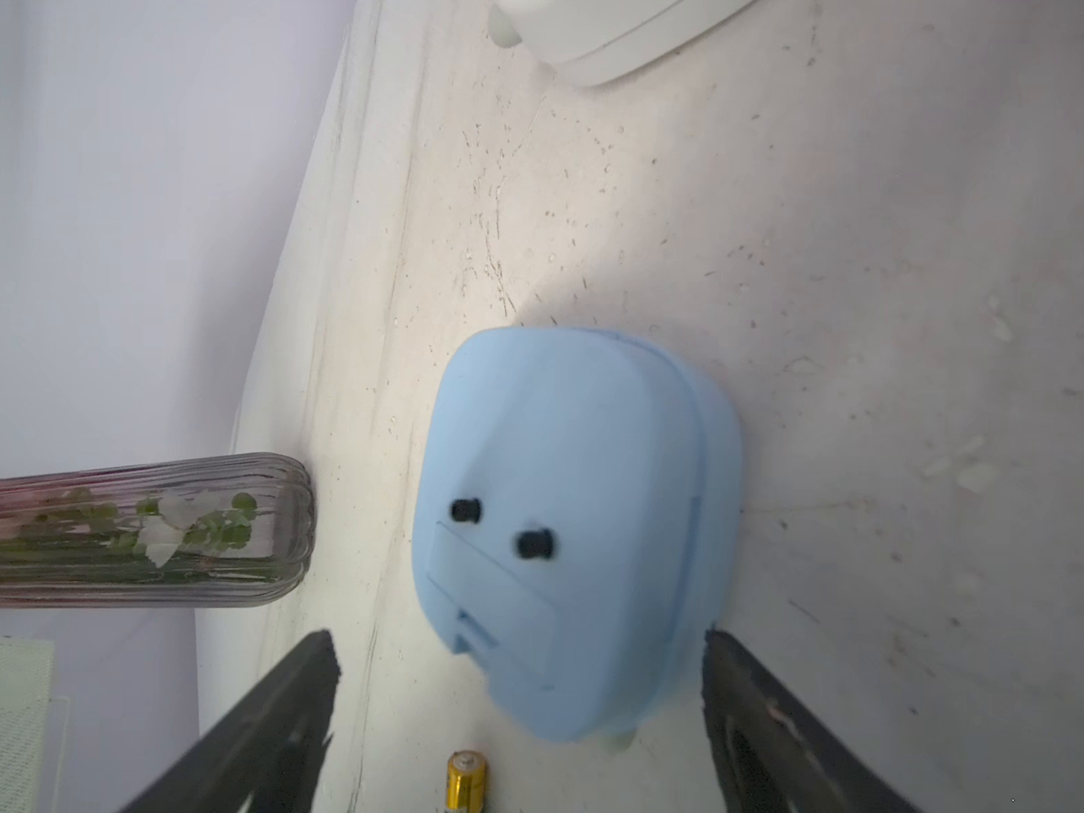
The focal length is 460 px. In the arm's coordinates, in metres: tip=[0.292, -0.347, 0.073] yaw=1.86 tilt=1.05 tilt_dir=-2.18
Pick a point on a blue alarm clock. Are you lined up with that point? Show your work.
Blue alarm clock: at (572, 526)
Spot straight below the gripper: (556, 651)
Offset right in the image ≈ 0.007 m
Offset up in the image ≈ 0.025 m
Image right, in the arm's axes = (cos(yaw), sin(yaw)) = (cos(1.86), sin(1.86)) = (-0.285, 0.958)
Image up, in the arm's axes = (-sin(yaw), cos(yaw)) = (-0.958, -0.285)
Move = offset right × image right + offset up × image up = 0.007 × (-0.285, 0.958) + 0.025 × (-0.958, -0.285) = (-0.026, 0.000) m
New position = tip + move = (0.292, -0.347) + (-0.026, 0.000) = (0.266, -0.347) m
Distance to move = √((-0.026)² + 0.000²) = 0.026 m
Lined up (within 0.02 m)? 0.026 ≥ 0.02, so no
